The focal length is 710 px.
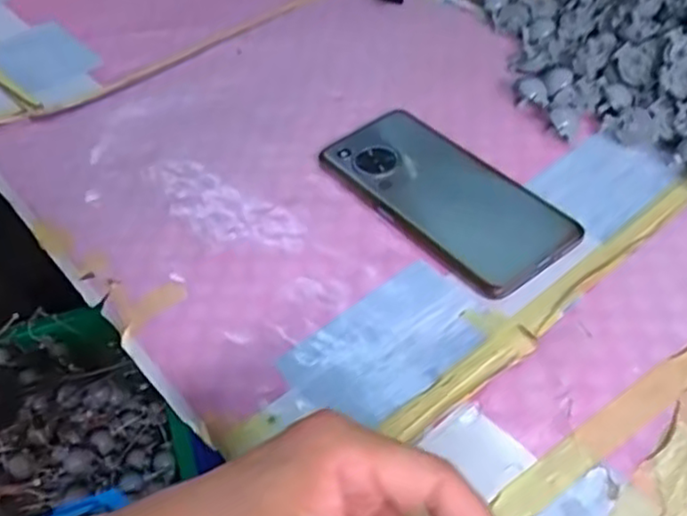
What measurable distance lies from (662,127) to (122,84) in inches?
15.72

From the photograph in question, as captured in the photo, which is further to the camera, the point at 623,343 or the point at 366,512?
the point at 623,343

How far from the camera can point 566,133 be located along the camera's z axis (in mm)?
466

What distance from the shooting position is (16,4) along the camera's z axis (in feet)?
2.213

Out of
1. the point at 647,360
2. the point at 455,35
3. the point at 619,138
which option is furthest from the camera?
the point at 455,35

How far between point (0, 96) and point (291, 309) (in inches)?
13.48

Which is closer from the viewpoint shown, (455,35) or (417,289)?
(417,289)

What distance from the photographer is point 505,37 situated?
0.561m

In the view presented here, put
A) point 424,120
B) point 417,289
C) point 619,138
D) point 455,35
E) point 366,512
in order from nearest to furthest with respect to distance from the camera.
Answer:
point 366,512, point 417,289, point 619,138, point 424,120, point 455,35

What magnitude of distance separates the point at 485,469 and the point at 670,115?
0.272 meters

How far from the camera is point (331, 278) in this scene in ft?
1.346

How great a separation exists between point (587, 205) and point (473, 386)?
0.498ft

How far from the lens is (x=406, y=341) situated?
37.8 cm

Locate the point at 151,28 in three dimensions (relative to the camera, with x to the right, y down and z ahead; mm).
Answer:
(-166, -200, 614)

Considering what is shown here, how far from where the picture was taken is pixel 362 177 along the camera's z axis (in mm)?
458

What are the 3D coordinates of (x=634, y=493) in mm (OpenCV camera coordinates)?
(127, 103, 309)

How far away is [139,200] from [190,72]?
15.6cm

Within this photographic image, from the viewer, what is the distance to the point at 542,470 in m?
0.320

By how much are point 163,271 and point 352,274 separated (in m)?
0.113

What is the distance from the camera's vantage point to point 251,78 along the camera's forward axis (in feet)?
1.801

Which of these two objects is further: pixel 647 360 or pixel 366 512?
pixel 647 360

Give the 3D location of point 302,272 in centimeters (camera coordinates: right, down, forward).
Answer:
(-2.4, 0.9, 41.7)

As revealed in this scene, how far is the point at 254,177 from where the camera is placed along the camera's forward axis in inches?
18.77
